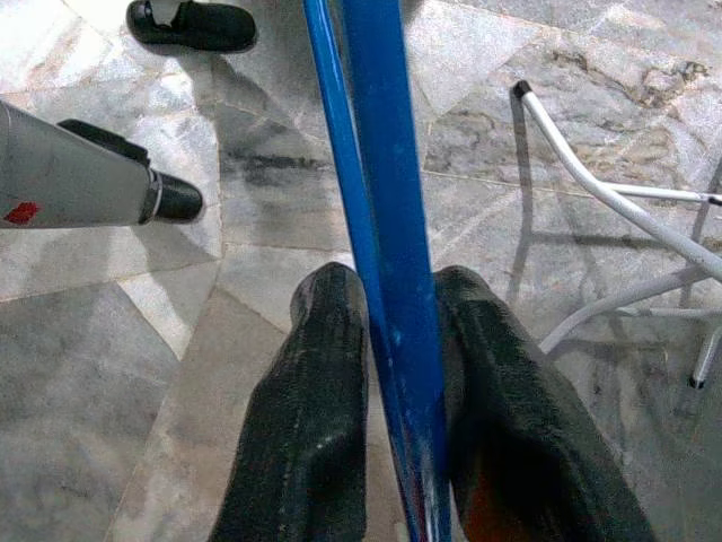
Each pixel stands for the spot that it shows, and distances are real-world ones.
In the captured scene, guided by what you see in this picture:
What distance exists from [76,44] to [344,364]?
0.83 m

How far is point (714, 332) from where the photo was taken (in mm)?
931

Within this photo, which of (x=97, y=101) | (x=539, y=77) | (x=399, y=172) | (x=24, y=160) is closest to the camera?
(x=399, y=172)

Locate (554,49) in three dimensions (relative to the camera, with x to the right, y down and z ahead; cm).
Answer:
(34.9, -39.1, 81.8)

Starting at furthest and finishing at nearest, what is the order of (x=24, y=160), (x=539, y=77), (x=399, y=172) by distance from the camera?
(x=539, y=77) > (x=24, y=160) > (x=399, y=172)

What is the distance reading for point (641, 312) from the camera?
914mm

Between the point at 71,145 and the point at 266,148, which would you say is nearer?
the point at 71,145

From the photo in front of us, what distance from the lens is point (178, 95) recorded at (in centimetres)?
70.7

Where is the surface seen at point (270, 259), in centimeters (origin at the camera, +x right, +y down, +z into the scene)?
(-15.3, -1.1, 76.8)

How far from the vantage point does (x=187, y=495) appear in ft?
2.67

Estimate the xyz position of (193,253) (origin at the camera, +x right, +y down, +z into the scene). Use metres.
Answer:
(-0.273, -0.020, 0.743)

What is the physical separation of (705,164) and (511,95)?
44.6 centimetres

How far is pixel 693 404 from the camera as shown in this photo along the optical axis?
96.5 centimetres

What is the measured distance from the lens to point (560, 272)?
873mm

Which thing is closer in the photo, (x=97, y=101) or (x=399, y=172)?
(x=399, y=172)

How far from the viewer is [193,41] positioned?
27.20 inches

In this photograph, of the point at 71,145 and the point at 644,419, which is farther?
the point at 644,419

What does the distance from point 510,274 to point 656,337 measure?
1.175ft

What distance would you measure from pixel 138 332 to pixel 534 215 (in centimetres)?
72.7

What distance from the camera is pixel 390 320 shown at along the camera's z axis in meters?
0.07

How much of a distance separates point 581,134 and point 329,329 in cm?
91.8

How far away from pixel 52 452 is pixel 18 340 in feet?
0.66

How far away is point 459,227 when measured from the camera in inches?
32.42
